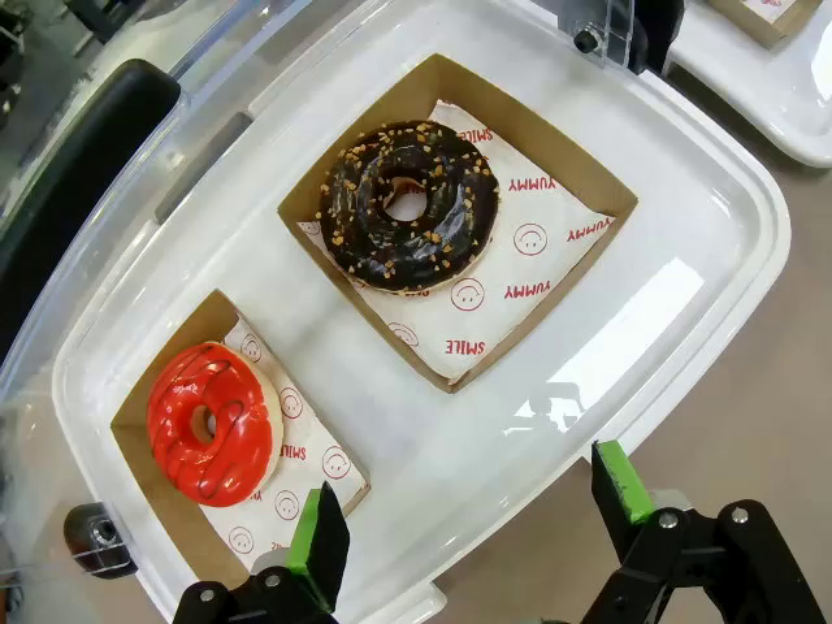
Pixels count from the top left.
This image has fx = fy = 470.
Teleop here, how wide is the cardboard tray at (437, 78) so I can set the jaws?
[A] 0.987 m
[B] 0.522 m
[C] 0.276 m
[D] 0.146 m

D

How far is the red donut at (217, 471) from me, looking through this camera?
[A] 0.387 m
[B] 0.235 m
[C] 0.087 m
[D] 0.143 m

B

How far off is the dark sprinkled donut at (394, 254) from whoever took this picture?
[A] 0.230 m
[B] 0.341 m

A

